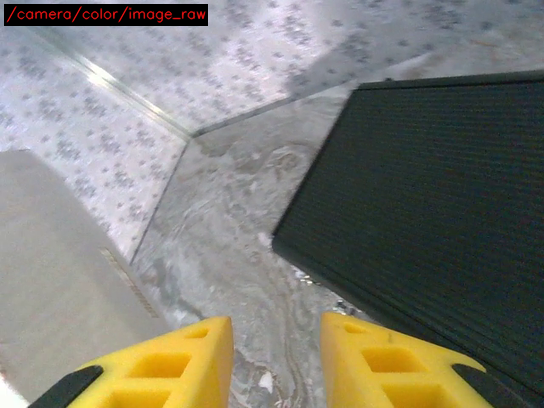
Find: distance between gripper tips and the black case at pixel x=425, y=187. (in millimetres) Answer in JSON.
{"result_mm": 192}
